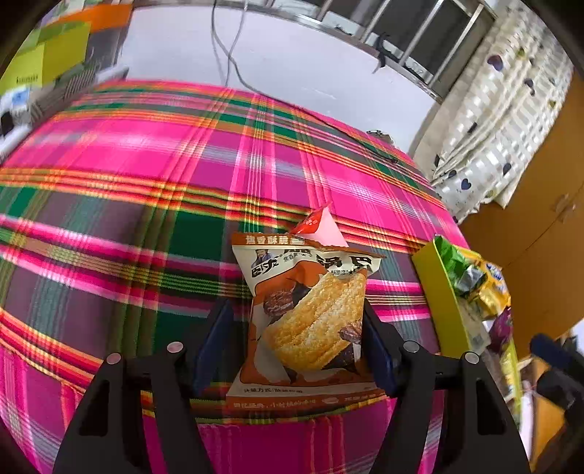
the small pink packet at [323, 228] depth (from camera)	144mm
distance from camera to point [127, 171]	151mm
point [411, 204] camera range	313mm
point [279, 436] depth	88mm
